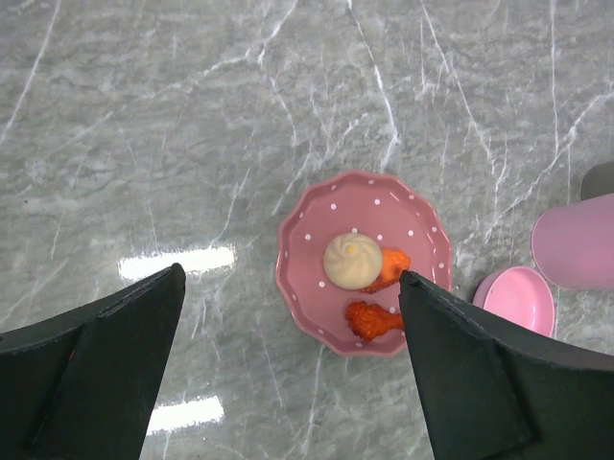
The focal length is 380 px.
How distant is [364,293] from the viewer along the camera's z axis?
401 mm

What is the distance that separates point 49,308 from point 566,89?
2.234 feet

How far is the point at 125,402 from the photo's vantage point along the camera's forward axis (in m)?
0.103

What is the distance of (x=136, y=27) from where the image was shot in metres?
0.405

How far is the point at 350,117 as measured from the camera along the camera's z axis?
441 millimetres

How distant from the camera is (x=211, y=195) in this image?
0.394 metres

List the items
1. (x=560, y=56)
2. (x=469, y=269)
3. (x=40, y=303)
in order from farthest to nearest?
(x=560, y=56) > (x=469, y=269) > (x=40, y=303)

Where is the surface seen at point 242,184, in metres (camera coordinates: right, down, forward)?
(-0.068, -0.051, 0.403)

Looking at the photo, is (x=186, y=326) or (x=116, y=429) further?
(x=186, y=326)

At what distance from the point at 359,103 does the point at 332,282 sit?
21.4 centimetres

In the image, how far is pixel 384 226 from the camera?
41.8cm

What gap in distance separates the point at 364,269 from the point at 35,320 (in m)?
0.309

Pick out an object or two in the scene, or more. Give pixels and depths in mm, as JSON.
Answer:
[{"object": "plate", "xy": [300, 251], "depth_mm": 395}, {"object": "pink lid", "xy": [519, 299], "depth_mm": 442}]

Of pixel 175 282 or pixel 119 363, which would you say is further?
pixel 175 282

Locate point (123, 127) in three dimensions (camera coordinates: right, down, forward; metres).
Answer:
(-0.189, -0.108, 0.386)

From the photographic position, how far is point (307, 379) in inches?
15.19

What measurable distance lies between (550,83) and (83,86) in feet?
1.912

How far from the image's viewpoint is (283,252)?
1.261 feet
